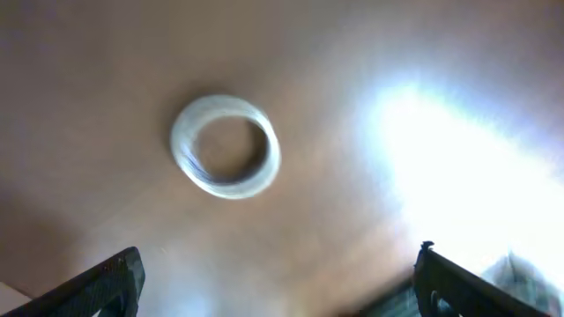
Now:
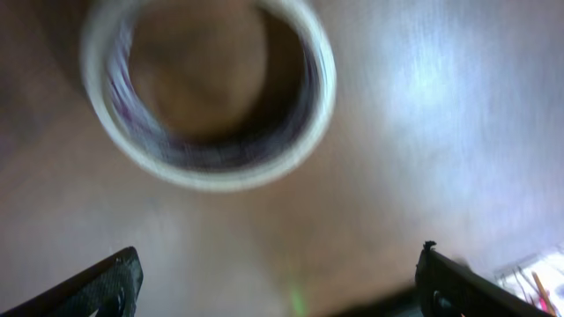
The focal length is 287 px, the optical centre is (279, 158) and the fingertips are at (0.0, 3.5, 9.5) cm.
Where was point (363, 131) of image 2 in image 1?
[303, 167]
